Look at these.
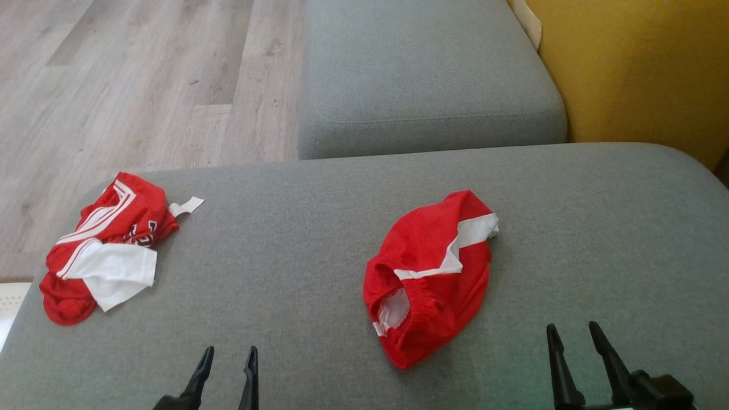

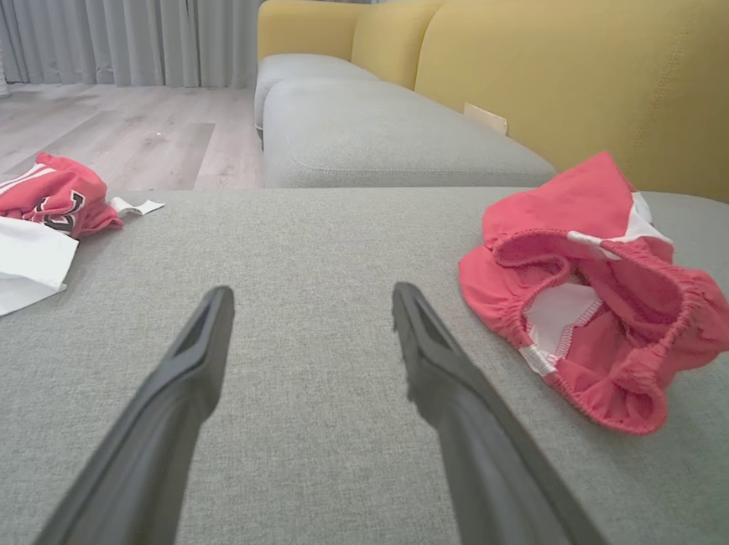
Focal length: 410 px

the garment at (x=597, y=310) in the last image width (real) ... 11.6 cm
